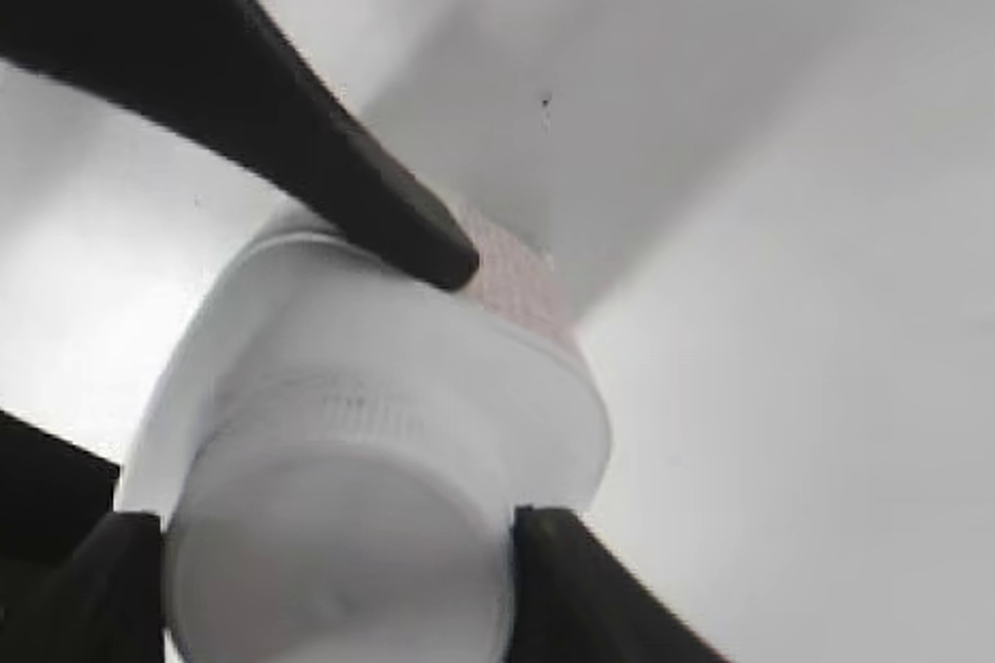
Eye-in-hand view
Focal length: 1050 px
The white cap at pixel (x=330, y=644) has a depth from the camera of 11 centimeters.
